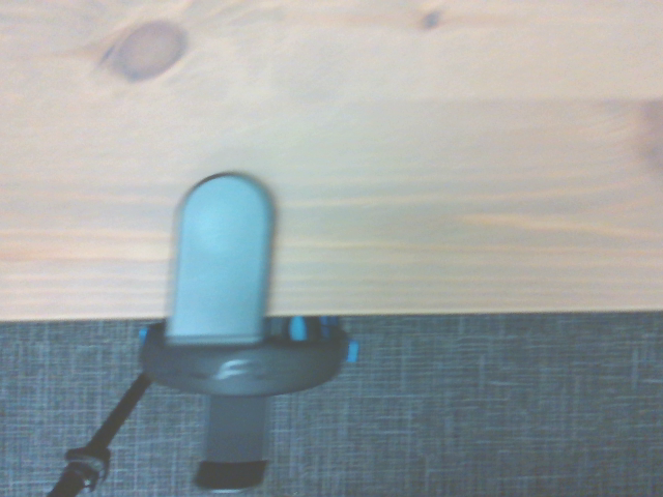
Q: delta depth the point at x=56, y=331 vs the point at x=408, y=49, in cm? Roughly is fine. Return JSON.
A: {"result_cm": 75}
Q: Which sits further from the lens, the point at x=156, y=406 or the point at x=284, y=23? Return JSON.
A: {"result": "point at x=156, y=406"}
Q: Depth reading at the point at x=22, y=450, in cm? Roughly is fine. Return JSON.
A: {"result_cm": 103}
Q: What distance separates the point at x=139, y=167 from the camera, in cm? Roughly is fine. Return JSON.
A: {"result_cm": 27}
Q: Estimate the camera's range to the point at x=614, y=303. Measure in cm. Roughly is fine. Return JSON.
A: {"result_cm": 28}
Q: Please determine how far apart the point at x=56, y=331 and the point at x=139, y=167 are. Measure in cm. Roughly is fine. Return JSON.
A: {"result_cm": 86}
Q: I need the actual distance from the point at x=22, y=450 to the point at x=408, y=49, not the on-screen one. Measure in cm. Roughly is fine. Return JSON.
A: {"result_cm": 102}
